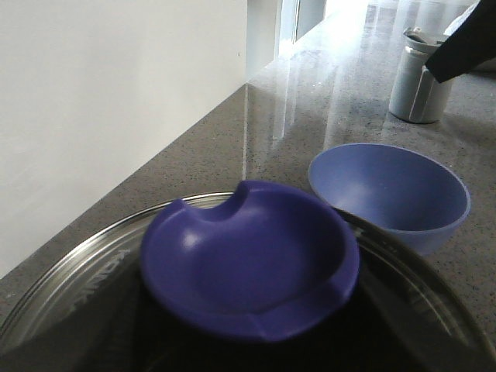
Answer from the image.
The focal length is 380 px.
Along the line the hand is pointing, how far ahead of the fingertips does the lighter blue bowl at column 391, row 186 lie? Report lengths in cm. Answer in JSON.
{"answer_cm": 30.1}

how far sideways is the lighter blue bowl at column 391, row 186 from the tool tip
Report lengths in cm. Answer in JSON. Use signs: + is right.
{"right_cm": 16.7}

